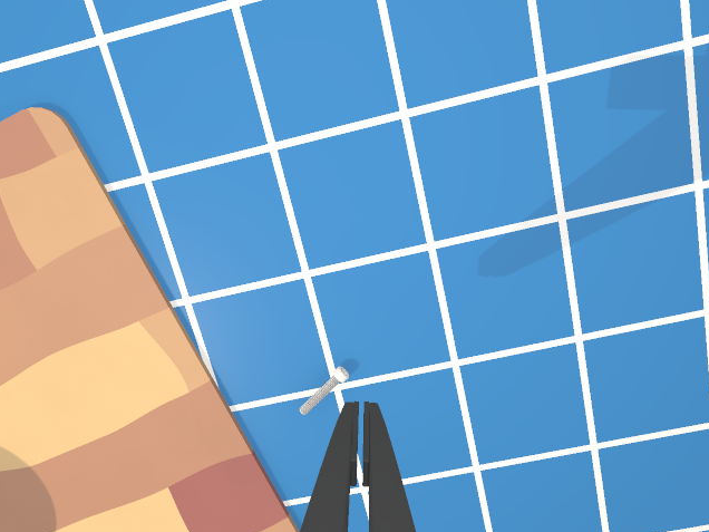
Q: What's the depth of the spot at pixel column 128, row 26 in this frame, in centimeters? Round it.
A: approx. 17 centimeters
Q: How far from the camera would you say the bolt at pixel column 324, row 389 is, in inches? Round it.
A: approx. 8 inches
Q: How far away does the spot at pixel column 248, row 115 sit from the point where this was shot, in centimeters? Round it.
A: approx. 17 centimeters
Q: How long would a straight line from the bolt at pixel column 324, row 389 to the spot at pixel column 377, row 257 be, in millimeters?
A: approx. 60 millimeters
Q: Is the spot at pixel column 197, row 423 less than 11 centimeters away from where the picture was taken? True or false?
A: false
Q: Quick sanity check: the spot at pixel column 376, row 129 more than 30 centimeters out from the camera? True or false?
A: false
